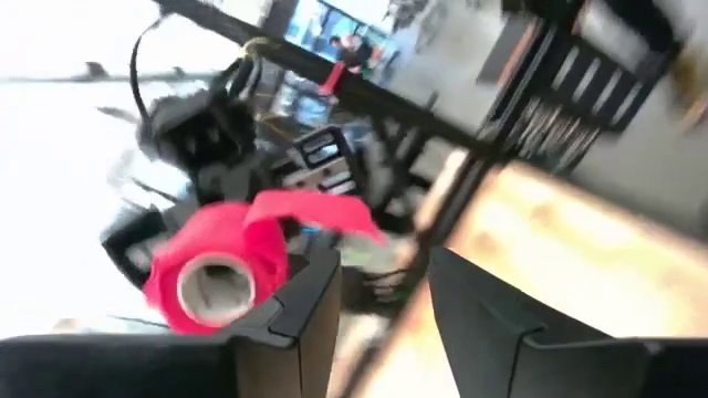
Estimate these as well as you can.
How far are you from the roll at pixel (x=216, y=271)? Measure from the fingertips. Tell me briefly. Close to 7.5 centimeters.
